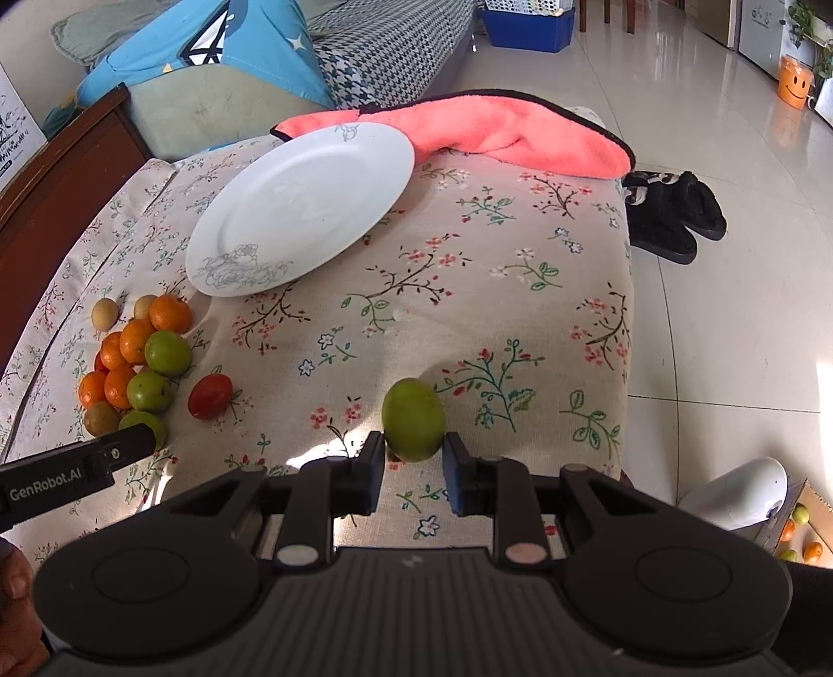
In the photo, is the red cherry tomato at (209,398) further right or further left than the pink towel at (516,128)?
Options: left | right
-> left
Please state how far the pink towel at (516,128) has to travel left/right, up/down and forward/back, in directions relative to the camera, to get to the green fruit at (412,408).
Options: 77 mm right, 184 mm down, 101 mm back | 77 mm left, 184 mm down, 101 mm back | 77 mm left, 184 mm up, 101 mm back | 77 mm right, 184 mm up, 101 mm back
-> 77 mm left, 184 mm down, 101 mm back
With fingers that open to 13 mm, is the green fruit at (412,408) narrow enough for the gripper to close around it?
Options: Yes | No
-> No
